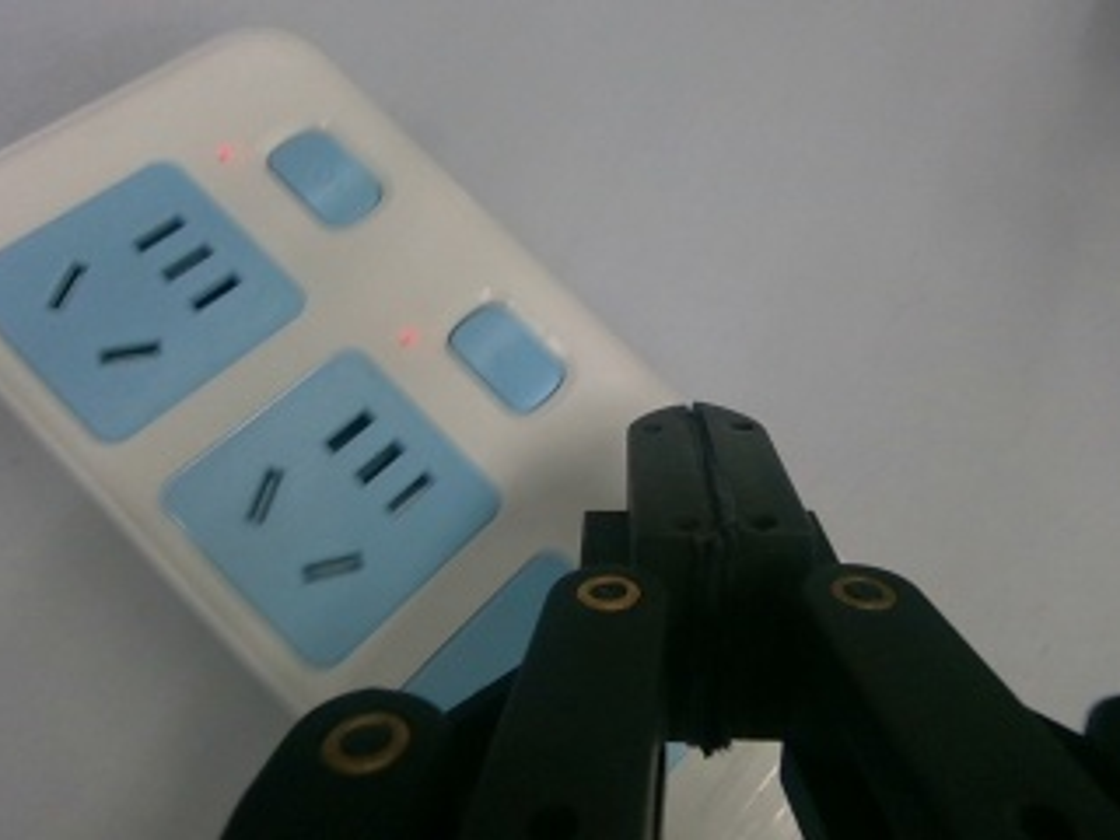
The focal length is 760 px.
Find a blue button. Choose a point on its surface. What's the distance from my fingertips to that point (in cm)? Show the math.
Where the fingertips would meet: at (684, 470), depth ≈ 11.4 cm
Blue button: at (313, 166), depth ≈ 12.2 cm
Ahead = object depth − fingertip depth = 12.2 − 11.4 = 0.8 cm
Right of the fingertips ≈ -5.9 cm
Down from the fingertips ≈ -4.8 cm
Straight-line distance = √(ahead² + right² + down²) = √(0.8² + (-5.9)² + (-4.8)²) = 7.6 cm
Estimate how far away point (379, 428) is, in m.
0.111
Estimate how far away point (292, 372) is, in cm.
11.0
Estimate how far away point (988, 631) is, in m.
0.154
